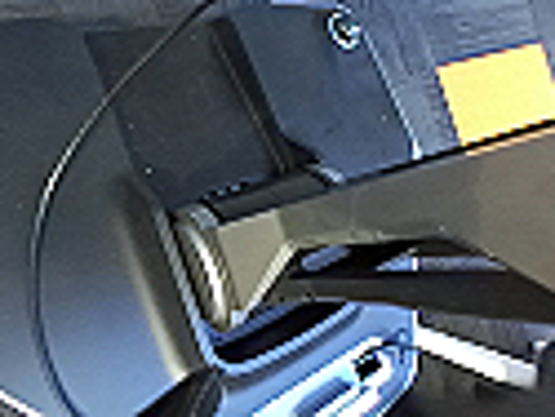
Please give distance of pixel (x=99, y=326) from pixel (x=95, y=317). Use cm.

0.9 centimetres.

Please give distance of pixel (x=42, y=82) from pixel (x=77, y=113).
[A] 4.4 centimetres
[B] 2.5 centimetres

[A]

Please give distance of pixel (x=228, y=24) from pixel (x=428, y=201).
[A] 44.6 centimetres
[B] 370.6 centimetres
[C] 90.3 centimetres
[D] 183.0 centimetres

[A]

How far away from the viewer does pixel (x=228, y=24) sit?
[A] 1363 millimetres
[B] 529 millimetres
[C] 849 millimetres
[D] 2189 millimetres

[B]

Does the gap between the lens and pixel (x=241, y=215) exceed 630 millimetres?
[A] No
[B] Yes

[A]

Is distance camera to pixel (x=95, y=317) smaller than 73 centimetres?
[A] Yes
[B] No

[A]

